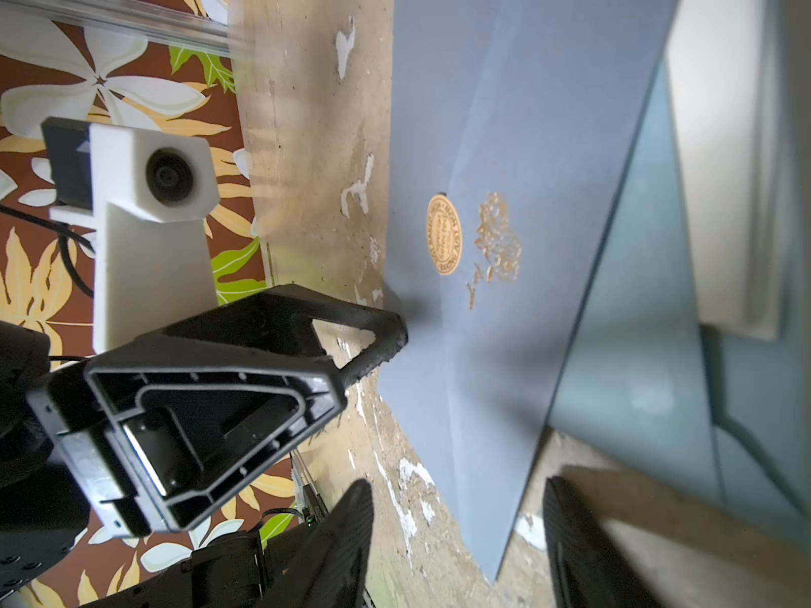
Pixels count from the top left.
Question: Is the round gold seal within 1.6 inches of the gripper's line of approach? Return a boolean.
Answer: False

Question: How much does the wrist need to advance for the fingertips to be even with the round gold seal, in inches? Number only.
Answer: 2.4

